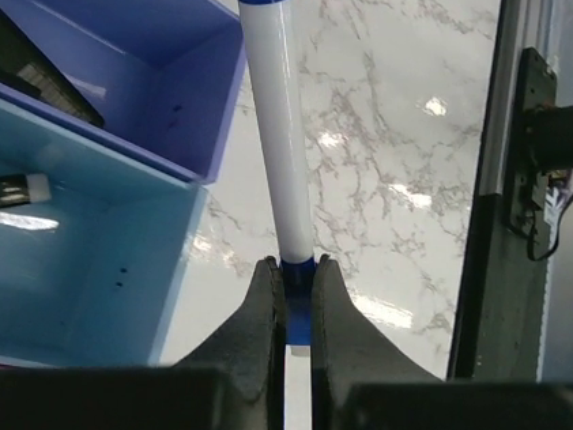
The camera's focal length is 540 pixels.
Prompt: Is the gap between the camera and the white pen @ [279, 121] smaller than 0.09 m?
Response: no

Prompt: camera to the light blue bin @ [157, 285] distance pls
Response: Maybe 0.197 m.

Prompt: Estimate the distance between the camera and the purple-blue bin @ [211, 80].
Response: Maybe 0.224 m.

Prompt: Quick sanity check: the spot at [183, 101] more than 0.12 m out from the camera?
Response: yes

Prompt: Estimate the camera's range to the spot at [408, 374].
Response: I'd estimate 0.076 m.

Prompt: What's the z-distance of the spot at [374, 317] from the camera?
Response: About 0.376 m.

